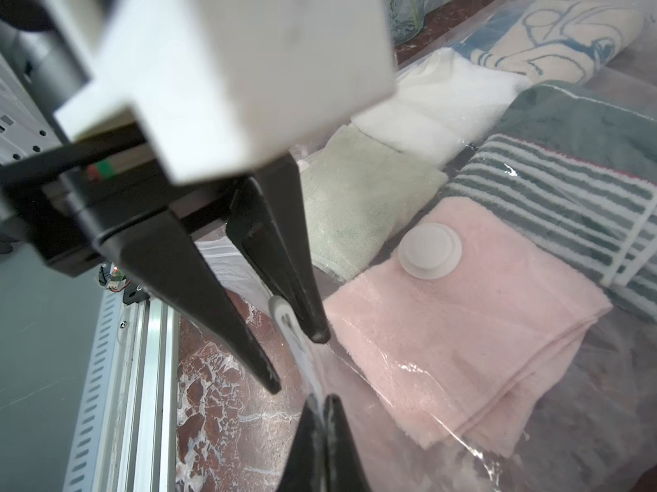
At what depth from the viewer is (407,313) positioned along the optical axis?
9.06 inches

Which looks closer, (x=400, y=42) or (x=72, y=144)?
(x=72, y=144)

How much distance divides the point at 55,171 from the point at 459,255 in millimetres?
256

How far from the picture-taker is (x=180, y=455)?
0.898ft

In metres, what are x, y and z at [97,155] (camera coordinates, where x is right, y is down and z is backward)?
(-0.069, -0.025, -0.081)

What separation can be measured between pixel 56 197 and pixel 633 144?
0.406 metres

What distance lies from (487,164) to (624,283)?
14.6cm

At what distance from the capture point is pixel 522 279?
0.226 m

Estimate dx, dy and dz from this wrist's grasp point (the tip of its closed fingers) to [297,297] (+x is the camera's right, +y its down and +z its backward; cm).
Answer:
(-1.3, -2.9, -3.1)

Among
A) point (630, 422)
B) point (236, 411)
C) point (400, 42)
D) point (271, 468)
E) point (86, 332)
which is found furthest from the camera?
point (400, 42)

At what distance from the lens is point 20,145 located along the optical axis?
278mm

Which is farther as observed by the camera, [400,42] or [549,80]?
[400,42]

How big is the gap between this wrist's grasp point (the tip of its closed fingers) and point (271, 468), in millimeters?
207

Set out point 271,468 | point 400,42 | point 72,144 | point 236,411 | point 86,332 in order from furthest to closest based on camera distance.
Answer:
point 400,42 → point 86,332 → point 236,411 → point 271,468 → point 72,144

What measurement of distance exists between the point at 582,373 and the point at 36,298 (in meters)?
0.759

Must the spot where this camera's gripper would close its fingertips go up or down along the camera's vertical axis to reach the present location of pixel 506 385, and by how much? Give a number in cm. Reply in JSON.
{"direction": "down", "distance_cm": 3.8}

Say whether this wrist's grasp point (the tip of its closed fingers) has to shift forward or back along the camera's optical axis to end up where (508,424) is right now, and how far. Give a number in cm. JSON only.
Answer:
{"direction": "forward", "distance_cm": 8.9}

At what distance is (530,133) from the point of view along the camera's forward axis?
295 millimetres

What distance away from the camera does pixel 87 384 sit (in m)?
0.349

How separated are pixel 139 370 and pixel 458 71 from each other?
0.553m

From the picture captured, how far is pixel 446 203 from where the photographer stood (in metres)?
0.284

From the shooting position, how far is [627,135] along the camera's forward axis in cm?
26.3

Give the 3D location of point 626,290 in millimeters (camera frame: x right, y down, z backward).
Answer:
(227, 31, -216)

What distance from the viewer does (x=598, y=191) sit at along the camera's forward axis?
0.814 ft

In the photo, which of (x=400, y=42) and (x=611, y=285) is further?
(x=400, y=42)

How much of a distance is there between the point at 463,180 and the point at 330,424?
0.287 metres

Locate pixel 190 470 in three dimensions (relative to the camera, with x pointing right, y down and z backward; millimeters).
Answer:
(-135, 203, -264)
